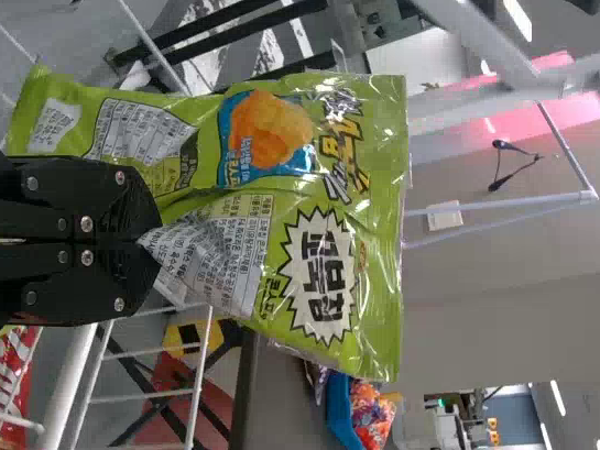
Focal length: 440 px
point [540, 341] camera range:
1.49 m.
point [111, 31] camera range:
1.88 m.
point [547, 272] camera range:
1.29 m.
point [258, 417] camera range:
0.83 m.
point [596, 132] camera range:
1.51 m.
